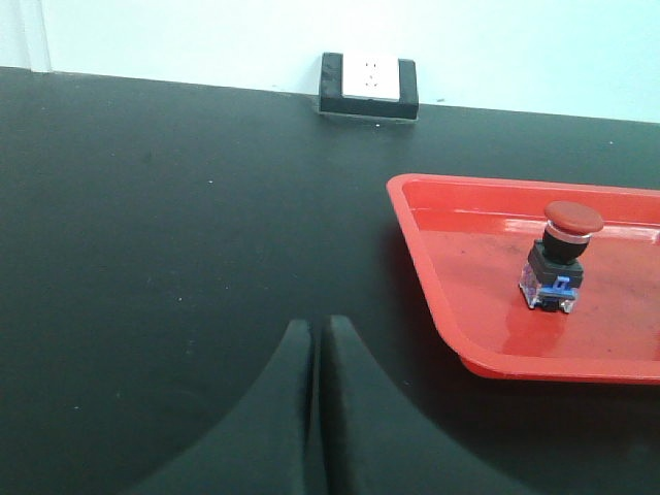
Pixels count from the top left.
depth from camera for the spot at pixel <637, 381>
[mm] roughly 293 mm
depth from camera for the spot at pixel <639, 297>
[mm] roughly 404 mm
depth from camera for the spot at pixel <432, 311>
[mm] roughly 316 mm
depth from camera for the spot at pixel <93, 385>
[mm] roughly 284 mm
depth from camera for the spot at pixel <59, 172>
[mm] roughly 502 mm
